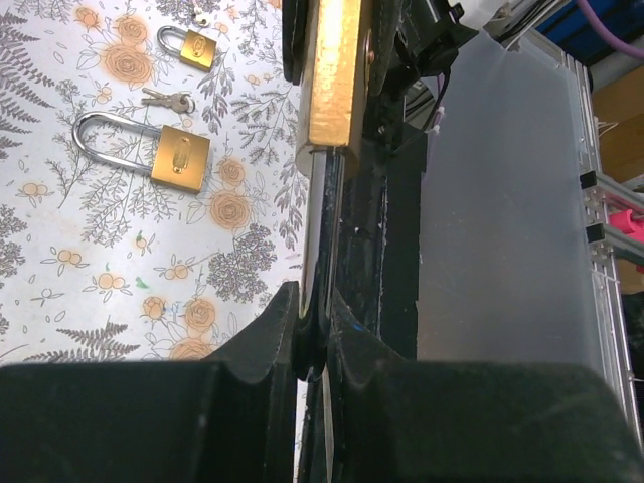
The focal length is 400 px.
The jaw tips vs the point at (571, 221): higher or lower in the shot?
lower
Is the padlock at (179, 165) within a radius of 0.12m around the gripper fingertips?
no
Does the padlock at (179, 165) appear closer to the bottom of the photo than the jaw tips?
no
